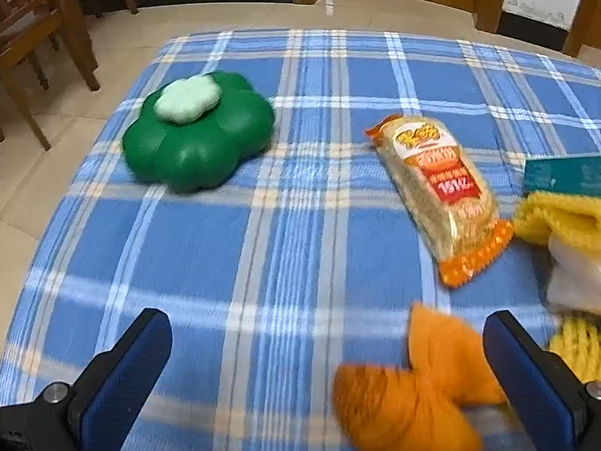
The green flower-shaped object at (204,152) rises 1 in from the table.
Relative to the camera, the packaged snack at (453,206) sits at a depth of 7 in.
